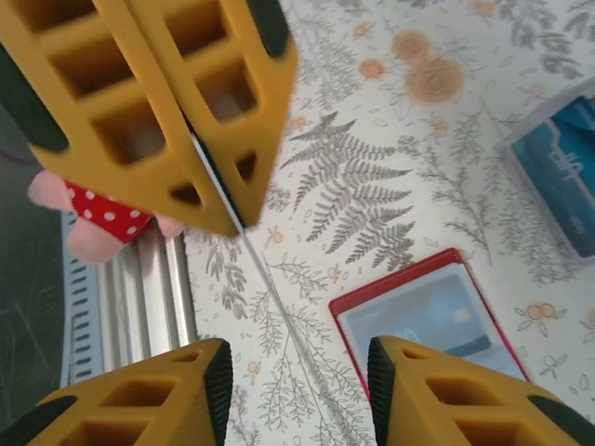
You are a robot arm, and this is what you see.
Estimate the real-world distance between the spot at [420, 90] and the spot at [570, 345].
Around 220 millimetres
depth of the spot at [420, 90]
Around 312 millimetres
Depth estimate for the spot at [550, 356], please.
Around 239 millimetres
